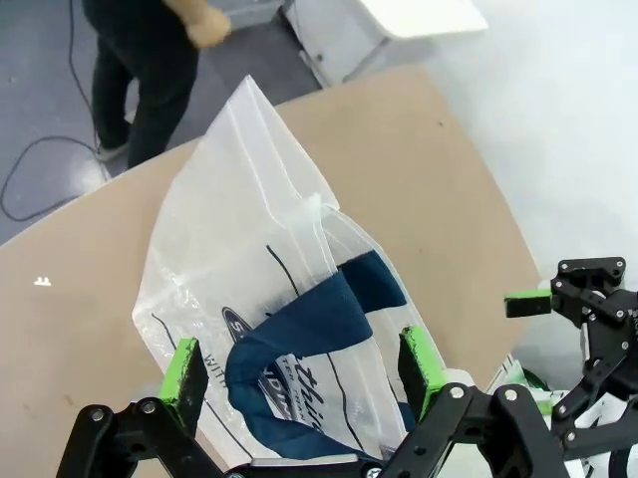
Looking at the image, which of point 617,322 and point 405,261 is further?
point 405,261

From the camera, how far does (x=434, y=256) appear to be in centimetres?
59.1

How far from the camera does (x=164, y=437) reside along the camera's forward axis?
3.25 inches

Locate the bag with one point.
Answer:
[268,299]

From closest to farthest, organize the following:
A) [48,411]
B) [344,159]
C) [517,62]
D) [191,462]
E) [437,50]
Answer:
[191,462], [48,411], [344,159], [517,62], [437,50]

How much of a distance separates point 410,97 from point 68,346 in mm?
709

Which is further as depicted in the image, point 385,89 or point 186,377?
point 385,89

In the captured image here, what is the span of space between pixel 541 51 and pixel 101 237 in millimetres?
1284

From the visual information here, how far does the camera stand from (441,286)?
1.913ft

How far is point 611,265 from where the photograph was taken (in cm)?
21.5

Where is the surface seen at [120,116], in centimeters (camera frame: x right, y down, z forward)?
(-64.6, -44.3, 105.4)

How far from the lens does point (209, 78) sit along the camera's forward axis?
1.493 metres

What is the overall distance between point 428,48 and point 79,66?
1.468m

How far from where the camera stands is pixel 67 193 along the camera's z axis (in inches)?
43.93

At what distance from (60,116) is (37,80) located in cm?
25.0

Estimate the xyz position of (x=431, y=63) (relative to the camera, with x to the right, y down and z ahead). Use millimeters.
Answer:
(470, -719, 1239)

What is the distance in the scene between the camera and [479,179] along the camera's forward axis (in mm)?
711

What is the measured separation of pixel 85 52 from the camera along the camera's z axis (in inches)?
48.60
